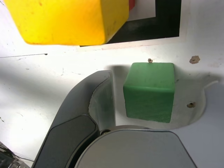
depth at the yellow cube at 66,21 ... 1.9 inches
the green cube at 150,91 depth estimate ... 4.3 inches
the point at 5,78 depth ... 9.2 inches
